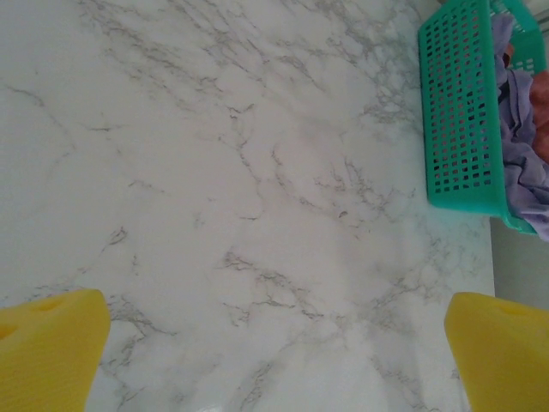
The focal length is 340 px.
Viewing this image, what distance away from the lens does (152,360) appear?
0.222 meters

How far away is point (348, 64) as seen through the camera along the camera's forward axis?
1.286 feet

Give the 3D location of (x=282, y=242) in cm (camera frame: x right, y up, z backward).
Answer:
(0.8, -3.4, -30.2)

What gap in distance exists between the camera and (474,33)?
41.7cm

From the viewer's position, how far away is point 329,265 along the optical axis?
337 mm

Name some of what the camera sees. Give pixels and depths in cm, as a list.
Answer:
- bare marble desk (214, 189): 26.5 cm

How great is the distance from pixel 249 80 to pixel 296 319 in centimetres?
21.8

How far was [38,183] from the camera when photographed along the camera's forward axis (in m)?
0.193

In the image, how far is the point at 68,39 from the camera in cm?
21.0

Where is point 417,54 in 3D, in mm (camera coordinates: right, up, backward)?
(217, 226, -503)

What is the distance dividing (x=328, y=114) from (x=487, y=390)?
1.035ft

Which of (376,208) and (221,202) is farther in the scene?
(376,208)

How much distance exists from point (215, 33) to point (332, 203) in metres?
0.193

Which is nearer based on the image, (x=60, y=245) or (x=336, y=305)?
(x=60, y=245)

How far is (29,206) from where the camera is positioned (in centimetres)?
18.9

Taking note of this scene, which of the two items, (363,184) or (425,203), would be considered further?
(425,203)

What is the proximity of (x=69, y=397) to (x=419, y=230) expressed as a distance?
44.7 cm

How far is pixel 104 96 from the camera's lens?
220mm
